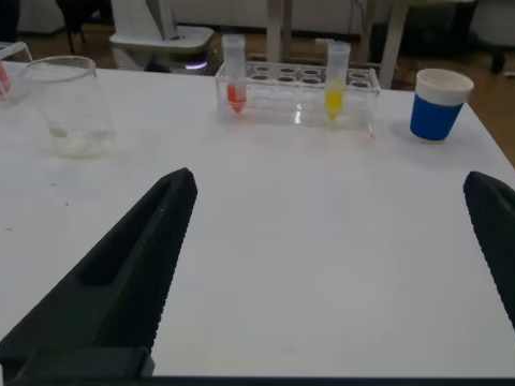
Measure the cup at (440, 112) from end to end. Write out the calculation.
Real size ≈ 10.2 cm
Edges: (437, 140), (446, 69)
Size in pixels = √((446 - 437)² + (140 - 69)²) = 72 px
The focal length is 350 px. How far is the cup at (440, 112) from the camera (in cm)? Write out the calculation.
Distance = focal length · real size / size in pixels = 350 · 10.2 / 72 = 49.6 cm
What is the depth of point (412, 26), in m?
2.966
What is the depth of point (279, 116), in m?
0.574
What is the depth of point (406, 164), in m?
0.488
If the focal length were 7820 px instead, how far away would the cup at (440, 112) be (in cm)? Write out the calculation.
Distance = focal length · real size / size in pixels = 7820 · 10.2 / 72 = 1107.8 cm
